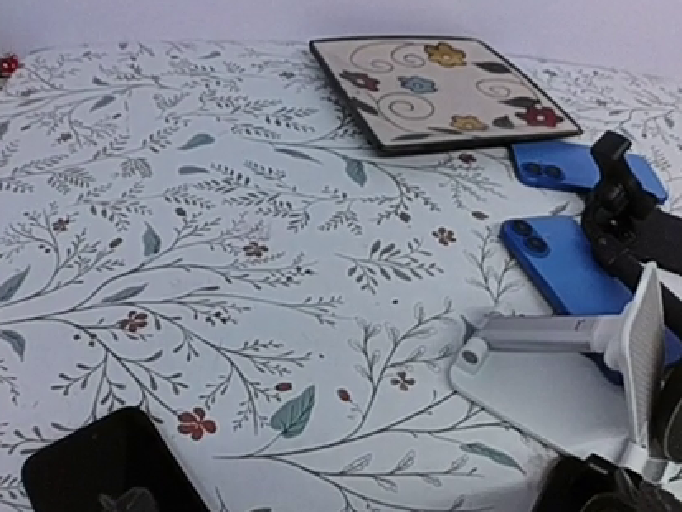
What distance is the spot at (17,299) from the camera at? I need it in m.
0.306
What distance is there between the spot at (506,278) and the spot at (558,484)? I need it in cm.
14.9
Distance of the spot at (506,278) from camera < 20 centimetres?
Nope.
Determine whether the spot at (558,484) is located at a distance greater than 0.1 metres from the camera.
Yep.
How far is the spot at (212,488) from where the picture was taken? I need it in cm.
24.1
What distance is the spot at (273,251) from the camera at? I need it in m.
0.356
